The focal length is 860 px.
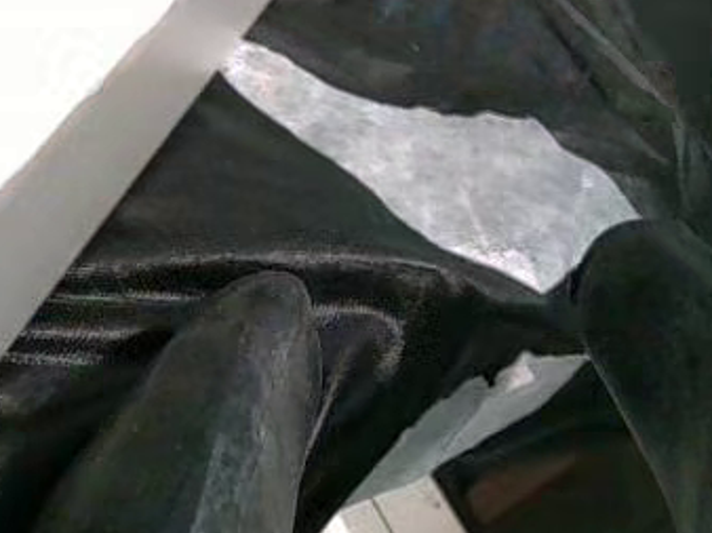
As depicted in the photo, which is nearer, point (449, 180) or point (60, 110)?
point (60, 110)

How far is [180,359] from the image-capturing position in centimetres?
7.9

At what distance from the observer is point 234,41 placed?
0.425 feet

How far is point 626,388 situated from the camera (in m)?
0.094

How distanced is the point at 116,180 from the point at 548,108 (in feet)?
0.247

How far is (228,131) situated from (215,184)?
11 mm

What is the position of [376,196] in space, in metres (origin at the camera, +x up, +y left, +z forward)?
(0.010, -0.003, 0.125)

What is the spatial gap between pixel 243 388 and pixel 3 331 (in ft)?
0.109

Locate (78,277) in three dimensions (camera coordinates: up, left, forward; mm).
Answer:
(-1, 32, 102)

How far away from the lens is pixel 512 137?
13.9cm

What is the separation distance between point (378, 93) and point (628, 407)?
0.218ft

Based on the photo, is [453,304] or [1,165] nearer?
[1,165]

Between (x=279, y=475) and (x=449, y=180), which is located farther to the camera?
(x=449, y=180)

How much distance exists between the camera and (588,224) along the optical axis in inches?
5.34

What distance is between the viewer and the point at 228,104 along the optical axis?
0.128 m

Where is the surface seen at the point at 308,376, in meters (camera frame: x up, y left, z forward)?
(-0.012, 0.005, 0.093)

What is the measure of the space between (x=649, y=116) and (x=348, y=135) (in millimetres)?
59

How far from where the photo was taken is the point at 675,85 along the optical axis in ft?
0.524

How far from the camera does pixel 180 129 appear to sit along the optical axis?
121 mm

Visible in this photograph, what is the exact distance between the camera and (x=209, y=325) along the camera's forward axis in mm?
84

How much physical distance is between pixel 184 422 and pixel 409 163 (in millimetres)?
71
